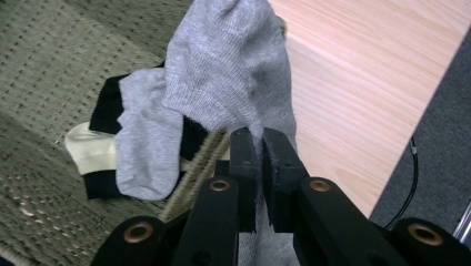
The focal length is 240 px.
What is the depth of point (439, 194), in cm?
89.5
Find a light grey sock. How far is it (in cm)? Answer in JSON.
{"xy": [148, 140], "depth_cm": 25.7}
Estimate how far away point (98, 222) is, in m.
0.285
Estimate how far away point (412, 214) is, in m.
0.893
